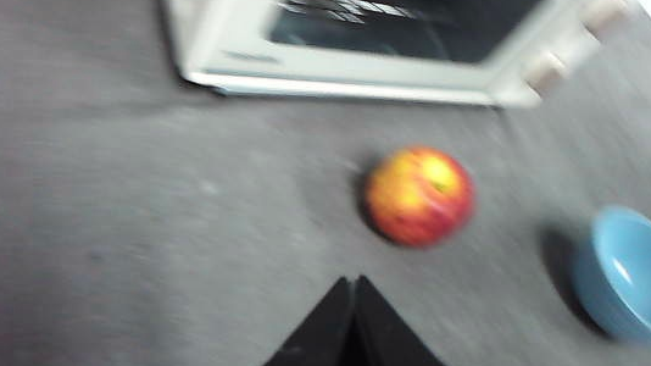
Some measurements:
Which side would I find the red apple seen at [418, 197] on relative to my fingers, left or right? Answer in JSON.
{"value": "right"}
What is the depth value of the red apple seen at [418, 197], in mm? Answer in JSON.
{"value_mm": 390}
